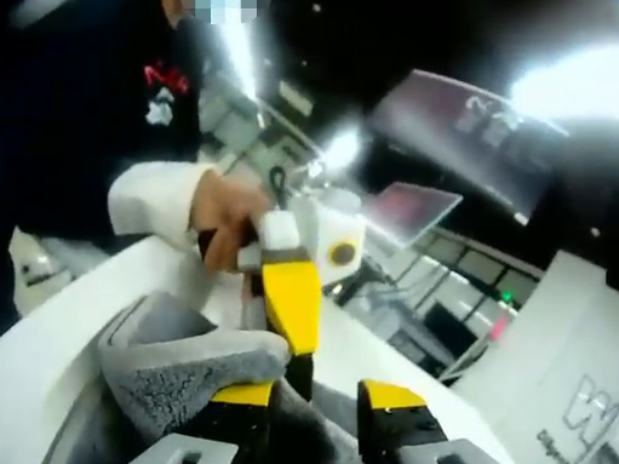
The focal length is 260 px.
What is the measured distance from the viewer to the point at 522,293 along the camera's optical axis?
2.516 meters

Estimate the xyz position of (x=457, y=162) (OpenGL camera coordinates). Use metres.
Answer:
(0.371, 0.186, -0.560)

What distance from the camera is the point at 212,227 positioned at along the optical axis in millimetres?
233

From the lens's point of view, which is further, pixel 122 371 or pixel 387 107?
pixel 387 107

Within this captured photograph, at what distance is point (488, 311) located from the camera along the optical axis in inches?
110.57

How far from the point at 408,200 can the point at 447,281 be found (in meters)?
3.741

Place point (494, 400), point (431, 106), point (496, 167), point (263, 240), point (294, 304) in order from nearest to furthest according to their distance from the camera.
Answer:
point (294, 304)
point (263, 240)
point (496, 167)
point (431, 106)
point (494, 400)

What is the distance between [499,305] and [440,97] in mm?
3330

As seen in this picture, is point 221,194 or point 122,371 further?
point 221,194

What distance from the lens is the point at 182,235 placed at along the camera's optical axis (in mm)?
230

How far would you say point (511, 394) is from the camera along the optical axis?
1469 mm

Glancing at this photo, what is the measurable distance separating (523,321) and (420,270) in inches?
98.94

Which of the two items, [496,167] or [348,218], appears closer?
[348,218]

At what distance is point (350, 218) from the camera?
0.741 ft

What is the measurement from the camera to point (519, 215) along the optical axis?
42.5 centimetres

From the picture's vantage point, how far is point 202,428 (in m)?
0.058

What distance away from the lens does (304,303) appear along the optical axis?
11.3cm

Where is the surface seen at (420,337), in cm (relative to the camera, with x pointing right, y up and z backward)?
(100.8, -92.4, -201.4)

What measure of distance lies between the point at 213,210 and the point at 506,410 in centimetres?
276.9

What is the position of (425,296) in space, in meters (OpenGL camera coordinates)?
(1.945, -1.032, -3.882)

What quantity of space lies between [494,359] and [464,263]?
2.122 meters

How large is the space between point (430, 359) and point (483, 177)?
2231 mm

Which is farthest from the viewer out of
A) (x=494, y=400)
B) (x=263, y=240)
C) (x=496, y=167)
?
(x=494, y=400)
